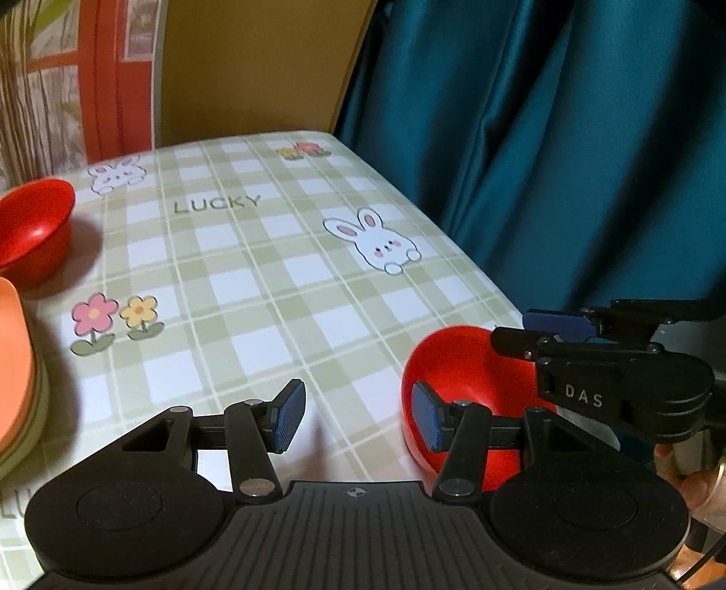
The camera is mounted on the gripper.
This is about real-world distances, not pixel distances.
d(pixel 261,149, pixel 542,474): 45cm.
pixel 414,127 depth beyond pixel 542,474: 40cm.
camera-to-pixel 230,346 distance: 22cm.
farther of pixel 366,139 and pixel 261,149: Pixel 366,139.
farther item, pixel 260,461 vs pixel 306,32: Pixel 306,32.
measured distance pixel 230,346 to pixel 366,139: 43cm.
